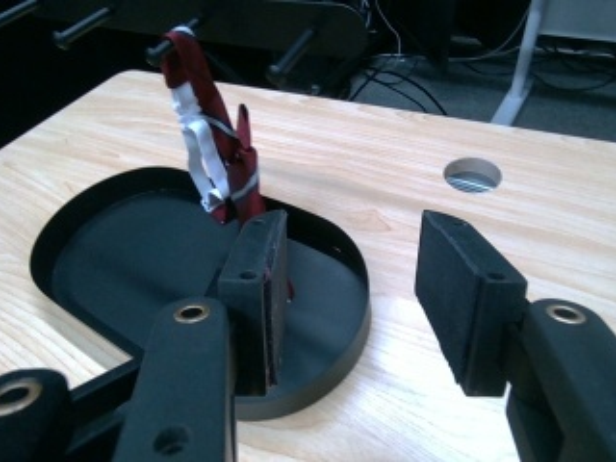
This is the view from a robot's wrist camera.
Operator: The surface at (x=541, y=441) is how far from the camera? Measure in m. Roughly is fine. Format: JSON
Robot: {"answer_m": 0.06}
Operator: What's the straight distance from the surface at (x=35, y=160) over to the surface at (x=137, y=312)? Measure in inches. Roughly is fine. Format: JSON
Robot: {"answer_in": 12}
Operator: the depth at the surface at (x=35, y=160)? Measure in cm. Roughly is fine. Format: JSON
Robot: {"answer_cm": 51}
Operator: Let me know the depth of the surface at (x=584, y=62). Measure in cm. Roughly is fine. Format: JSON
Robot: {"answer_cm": 169}
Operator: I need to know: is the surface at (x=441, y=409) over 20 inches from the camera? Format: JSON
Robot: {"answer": false}
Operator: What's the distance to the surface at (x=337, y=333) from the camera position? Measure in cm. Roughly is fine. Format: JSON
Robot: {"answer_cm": 28}
